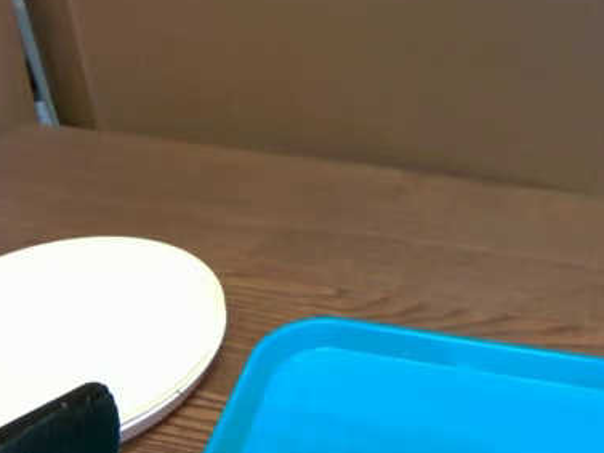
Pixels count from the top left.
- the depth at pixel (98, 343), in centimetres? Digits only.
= 35.2
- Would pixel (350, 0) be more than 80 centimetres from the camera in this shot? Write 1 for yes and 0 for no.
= 0
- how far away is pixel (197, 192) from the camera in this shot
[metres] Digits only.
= 0.555
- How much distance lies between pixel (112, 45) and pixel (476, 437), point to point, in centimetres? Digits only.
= 64.0
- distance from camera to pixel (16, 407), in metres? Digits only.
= 0.307
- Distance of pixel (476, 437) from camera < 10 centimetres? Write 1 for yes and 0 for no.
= 0
